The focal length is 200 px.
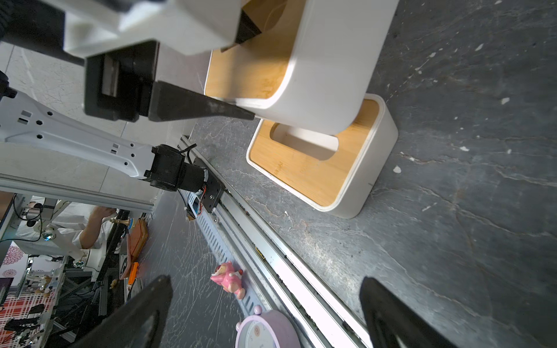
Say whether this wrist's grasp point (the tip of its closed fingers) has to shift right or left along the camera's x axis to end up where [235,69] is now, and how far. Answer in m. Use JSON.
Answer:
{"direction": "left", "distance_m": 0.024}

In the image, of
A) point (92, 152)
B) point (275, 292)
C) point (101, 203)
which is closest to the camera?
point (275, 292)

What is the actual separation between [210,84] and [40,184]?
74.9 cm

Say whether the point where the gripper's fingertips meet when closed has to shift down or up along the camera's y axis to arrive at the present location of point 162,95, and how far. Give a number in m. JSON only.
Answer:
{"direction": "up", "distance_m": 0.091}

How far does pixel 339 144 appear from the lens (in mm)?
206

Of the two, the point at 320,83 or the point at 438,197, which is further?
the point at 438,197

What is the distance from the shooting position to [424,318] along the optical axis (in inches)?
6.70

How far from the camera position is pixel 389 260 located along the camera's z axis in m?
0.20

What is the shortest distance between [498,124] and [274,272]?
11.48 inches

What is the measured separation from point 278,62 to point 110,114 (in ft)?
0.31

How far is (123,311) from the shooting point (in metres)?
0.07

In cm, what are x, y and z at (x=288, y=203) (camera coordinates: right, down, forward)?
(3.1, 4.2, 30.6)

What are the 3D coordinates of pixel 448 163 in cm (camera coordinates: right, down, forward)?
(17.2, -1.0, 18.7)

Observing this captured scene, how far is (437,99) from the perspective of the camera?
0.21 metres

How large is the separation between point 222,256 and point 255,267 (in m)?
0.09

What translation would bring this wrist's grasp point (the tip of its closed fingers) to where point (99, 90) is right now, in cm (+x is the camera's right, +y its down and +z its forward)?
(-8.6, -9.0, 0.3)

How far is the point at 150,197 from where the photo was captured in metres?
0.76

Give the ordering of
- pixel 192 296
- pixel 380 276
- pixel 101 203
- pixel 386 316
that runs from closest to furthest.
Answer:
1. pixel 386 316
2. pixel 380 276
3. pixel 192 296
4. pixel 101 203

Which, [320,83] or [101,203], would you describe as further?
[101,203]

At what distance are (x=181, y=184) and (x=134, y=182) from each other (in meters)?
0.38

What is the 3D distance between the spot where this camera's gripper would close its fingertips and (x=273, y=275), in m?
0.22

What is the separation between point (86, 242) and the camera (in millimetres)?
1017

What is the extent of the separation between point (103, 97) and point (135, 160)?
13.05 inches

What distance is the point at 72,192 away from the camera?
0.61 m

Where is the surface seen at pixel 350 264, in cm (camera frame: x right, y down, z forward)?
(9.3, 9.6, 22.2)

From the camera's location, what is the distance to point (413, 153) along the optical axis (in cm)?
20.8

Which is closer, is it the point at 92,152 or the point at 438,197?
the point at 438,197
